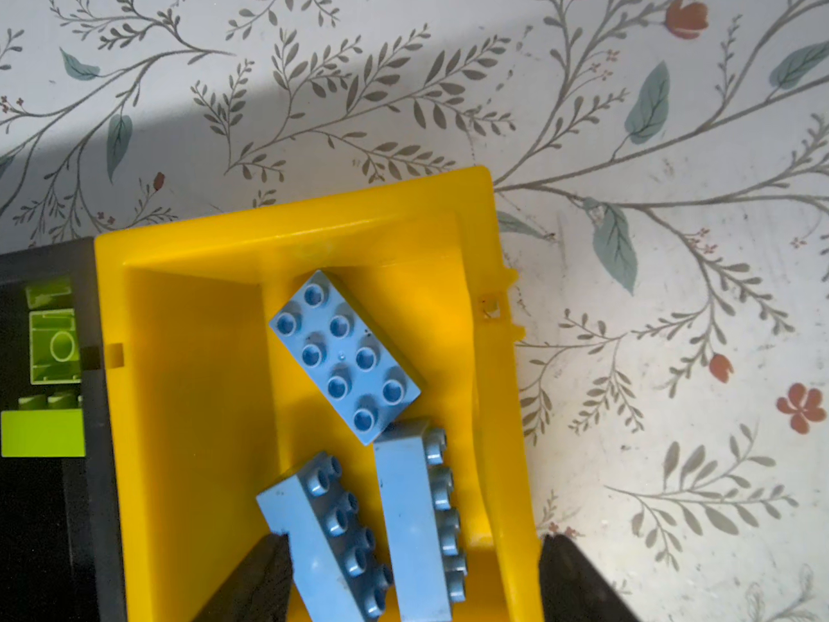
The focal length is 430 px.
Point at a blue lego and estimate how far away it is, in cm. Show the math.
Pixel: (363, 378)
Endpoints: (293, 296), (396, 416)
Apparent size = sqrt((396 - 293)^2 + (416 - 296)^2) = 158 px
Real size: about 6.2 cm
Depth = focal length * real size / apparent size = 430 * 6.2 / 158 = 16.9 cm
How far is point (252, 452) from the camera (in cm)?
18.0
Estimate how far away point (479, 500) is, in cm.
18.8
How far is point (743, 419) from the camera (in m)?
0.17
